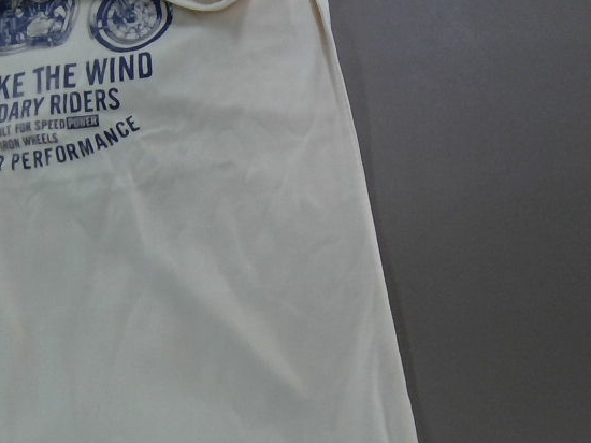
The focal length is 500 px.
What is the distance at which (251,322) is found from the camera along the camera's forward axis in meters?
0.27

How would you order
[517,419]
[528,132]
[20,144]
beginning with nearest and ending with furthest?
1. [517,419]
2. [528,132]
3. [20,144]

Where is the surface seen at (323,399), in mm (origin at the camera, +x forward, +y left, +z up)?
(263, -15, -94)

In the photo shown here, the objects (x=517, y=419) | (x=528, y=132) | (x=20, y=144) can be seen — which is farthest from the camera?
(x=20, y=144)

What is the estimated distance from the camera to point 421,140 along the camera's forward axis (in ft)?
0.92

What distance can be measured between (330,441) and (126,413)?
109 millimetres

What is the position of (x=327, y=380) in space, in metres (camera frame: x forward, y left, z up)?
(0.264, -0.017, -0.084)

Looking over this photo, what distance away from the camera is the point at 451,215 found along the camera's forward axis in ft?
0.89

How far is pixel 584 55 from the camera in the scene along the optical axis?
10.93 inches

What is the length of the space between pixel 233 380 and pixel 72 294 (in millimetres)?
101

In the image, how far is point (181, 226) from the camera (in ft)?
0.93

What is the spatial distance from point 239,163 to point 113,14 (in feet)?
0.42

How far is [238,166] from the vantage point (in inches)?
11.29

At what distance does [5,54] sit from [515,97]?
30.8 centimetres

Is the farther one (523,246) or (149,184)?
(149,184)

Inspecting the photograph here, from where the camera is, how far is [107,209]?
287mm

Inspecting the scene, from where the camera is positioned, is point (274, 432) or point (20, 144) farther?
point (20, 144)

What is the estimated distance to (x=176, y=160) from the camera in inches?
11.42

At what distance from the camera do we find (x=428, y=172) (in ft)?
0.91

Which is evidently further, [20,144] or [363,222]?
[20,144]

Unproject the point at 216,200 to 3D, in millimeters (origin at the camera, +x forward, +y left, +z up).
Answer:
(284, 45, 12)

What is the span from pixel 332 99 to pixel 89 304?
0.18 metres

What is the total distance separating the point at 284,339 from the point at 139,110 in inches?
6.20
